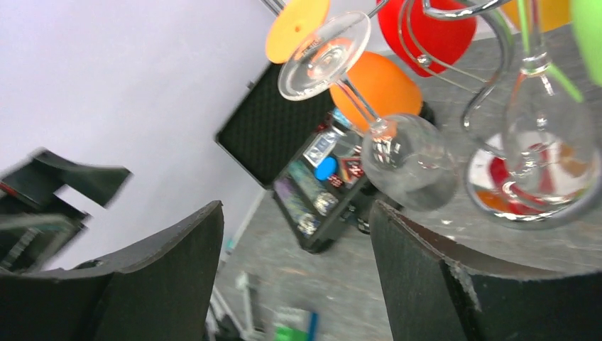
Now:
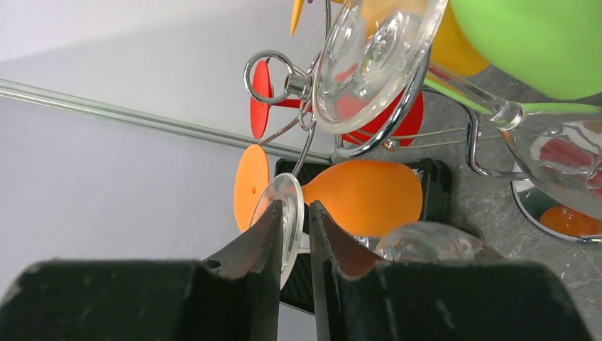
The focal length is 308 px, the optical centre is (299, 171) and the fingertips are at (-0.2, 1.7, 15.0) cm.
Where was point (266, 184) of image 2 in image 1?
[319, 24]
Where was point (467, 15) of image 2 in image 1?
out of view
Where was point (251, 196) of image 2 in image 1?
[293, 33]
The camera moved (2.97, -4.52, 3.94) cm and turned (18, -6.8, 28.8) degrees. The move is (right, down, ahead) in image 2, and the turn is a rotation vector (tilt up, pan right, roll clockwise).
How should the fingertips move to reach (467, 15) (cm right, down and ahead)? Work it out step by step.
In image 1: out of view, so can't triangulate
Depth ≈ 17.7 cm
Right of the camera ≈ 9.8 cm
Down from the camera ≈ -9.1 cm
Offset = (right, down, depth) - fingertips = (9.8, -9.1, 17.7) - (-0.2, 1.7, 15.0) = (10.0, -10.8, 2.7) cm
Between the fingers? no
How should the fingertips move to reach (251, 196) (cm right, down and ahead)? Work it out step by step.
In image 1: (293, 33)
Lens distortion: small
With the camera's turn undone = (293, 33) rotated by (-18, 6.8, -28.8) degrees = (290, 144)
Parallax in y = 144 - 196 = -52 px
Pixels from centre = 144 - 171 = -27 px
Depth = (focal length × move down - pixels from centre × move ahead) / parallax = (308 × (-4.52) - (-27) × 3.94) / (-52) = (-1392.16 - (-106.38)) / (-52) = -1285.78 / (-52) = 24.7 cm
Right of the camera = (x - centre x) × depth / focal length = (251 - 299) × 24.7 / 308 = -3.8 cm
Down from the camera = (y - centre y) × depth / focal length = (196 - 171) × 24.7 / 308 = 2.0 cm
Offset = (right, down, depth) - fingertips = (-3.8, 2.0, 24.7) - (-0.2, 1.7, 15.0) = (-3.6, 0.3, 9.7) cm
Between the fingers? no
